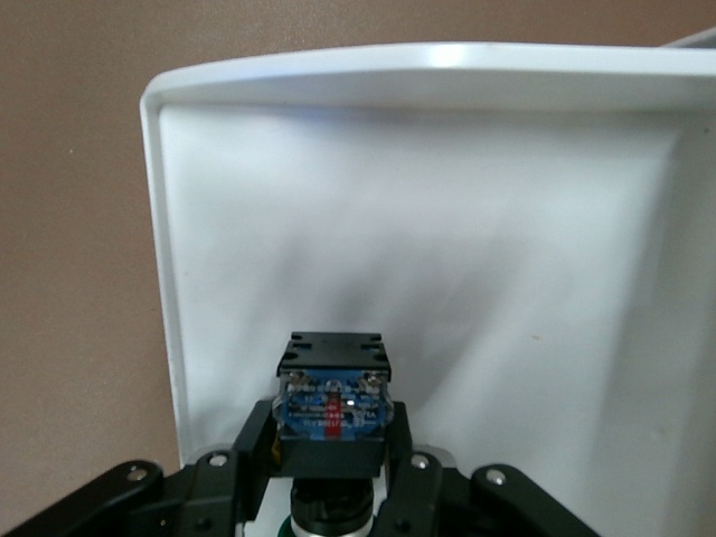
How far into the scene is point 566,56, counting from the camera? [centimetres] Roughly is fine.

9

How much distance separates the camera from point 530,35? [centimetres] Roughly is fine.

21

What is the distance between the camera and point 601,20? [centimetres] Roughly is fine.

21

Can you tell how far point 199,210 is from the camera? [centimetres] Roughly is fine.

16

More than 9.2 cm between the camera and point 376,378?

Yes

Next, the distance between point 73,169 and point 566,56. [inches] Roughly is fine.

9

